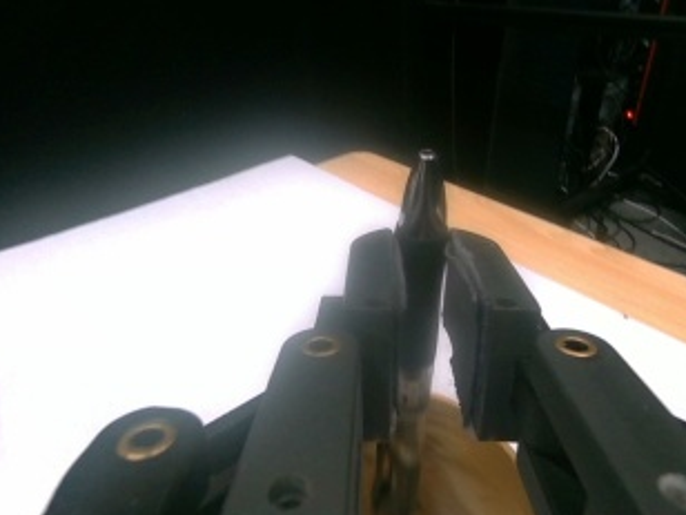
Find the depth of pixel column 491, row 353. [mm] 78
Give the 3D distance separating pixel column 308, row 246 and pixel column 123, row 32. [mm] 455
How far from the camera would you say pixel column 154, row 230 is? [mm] 438
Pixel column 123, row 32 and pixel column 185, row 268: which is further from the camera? pixel column 123, row 32
